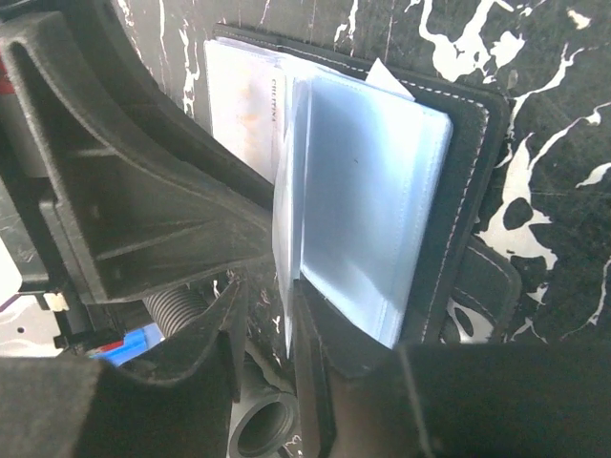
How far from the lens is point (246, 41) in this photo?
194 millimetres

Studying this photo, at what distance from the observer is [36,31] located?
100 mm

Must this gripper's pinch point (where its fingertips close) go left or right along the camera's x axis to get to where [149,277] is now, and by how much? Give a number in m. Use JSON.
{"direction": "left", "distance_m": 0.050}

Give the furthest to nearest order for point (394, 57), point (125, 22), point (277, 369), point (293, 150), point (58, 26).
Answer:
1. point (125, 22)
2. point (277, 369)
3. point (293, 150)
4. point (394, 57)
5. point (58, 26)

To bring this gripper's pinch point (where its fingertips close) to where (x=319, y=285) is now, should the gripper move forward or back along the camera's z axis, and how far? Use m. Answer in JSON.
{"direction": "forward", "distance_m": 0.030}

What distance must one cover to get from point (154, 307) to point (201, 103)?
0.615 feet

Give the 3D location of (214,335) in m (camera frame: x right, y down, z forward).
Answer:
(-0.020, 0.023, 0.089)

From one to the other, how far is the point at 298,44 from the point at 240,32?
0.047m

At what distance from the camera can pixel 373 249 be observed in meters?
0.148

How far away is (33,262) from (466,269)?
5.68 inches

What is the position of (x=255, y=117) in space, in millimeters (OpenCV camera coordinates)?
(-23, -50, 185)

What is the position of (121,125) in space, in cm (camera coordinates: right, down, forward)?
(-5.7, -3.2, 12.4)

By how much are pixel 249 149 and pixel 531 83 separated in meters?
0.127

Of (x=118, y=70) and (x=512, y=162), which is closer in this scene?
(x=512, y=162)

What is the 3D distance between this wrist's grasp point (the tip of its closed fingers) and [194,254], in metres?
0.038

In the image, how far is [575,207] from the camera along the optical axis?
102mm

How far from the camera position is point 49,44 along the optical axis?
10.3 cm

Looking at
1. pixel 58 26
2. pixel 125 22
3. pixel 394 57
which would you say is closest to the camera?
pixel 58 26

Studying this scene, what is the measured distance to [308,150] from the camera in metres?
0.160

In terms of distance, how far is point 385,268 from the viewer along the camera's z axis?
148 millimetres

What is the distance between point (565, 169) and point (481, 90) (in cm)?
2.9

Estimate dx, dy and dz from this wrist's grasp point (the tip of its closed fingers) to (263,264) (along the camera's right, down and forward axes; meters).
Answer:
(-0.014, 0.002, 0.108)

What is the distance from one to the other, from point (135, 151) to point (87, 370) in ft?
0.353

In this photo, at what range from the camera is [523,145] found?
0.107 m

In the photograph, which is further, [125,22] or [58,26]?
[125,22]

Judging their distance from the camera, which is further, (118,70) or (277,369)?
(277,369)

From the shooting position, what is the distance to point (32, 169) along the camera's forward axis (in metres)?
0.127
